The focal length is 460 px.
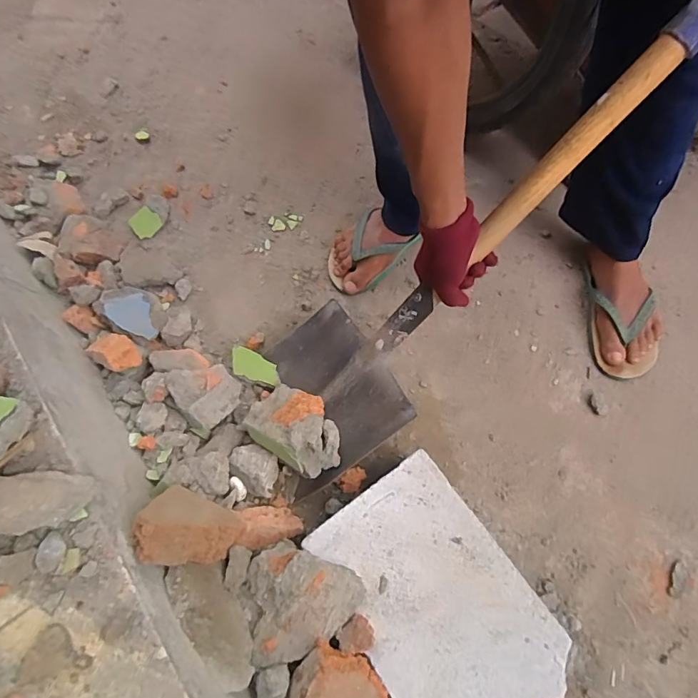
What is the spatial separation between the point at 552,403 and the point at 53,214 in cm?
95.7

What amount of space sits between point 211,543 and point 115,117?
0.957 m

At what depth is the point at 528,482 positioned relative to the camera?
0.682 meters

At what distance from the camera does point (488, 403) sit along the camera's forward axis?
0.733m

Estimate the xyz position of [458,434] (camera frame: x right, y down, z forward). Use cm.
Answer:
(17.2, 13.1, 71.4)

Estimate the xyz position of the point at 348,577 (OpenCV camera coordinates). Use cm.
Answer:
(0.1, 25.8, 53.5)

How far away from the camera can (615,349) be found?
734 millimetres

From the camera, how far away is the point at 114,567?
1.585ft

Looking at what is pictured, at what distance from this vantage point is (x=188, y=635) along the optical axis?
0.491 metres

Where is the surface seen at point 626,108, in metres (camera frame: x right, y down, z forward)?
(0.298, -0.259, 0.471)

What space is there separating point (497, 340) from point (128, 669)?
64.5 centimetres

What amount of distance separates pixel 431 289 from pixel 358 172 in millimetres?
454

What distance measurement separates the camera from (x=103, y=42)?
3.747 feet

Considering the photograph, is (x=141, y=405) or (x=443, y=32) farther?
(x=141, y=405)

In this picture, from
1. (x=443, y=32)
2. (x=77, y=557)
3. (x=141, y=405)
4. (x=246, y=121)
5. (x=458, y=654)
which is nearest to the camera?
(x=443, y=32)

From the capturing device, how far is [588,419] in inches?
28.16

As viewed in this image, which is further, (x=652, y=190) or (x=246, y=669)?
(x=652, y=190)

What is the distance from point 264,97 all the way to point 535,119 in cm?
61.5

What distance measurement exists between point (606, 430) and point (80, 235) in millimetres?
967

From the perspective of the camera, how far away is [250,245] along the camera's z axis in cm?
87.5

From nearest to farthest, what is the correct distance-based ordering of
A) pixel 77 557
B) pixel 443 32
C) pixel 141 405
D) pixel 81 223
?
pixel 443 32 < pixel 77 557 < pixel 141 405 < pixel 81 223

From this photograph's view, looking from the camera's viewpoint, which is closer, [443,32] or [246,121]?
[443,32]

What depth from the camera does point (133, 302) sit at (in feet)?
2.539
